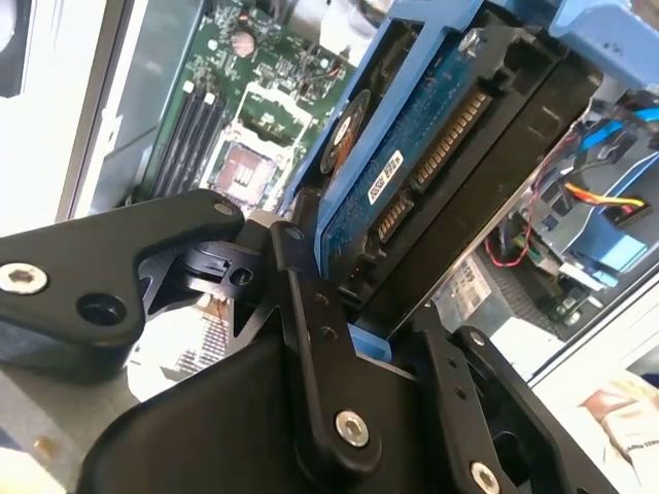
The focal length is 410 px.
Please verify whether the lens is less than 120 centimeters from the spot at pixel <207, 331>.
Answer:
yes
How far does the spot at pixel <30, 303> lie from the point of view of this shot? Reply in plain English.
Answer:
The spot at pixel <30, 303> sits 6.1 centimeters from the camera.
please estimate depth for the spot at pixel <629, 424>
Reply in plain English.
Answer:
The camera is separated from the spot at pixel <629, 424> by 84.9 centimeters.
